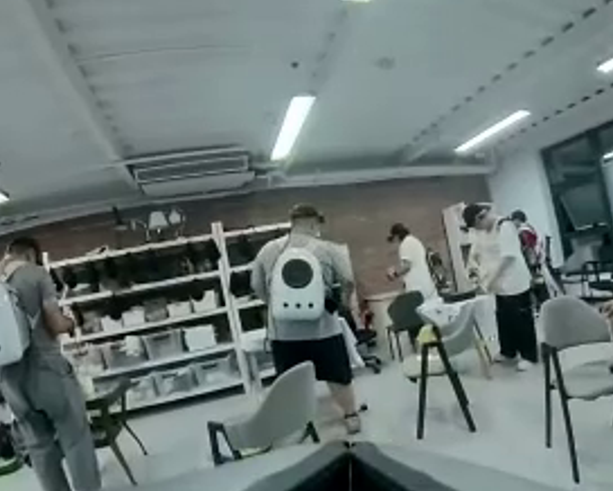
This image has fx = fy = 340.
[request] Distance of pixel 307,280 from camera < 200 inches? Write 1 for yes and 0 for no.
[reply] 1
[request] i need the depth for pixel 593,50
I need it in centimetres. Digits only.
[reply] 246.5
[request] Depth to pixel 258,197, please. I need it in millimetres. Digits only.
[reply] 4644
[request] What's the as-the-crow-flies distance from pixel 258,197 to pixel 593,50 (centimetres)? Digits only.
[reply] 429.2
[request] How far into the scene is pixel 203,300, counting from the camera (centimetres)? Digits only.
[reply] 382.1
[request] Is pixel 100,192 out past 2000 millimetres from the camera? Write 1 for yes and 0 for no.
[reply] 1
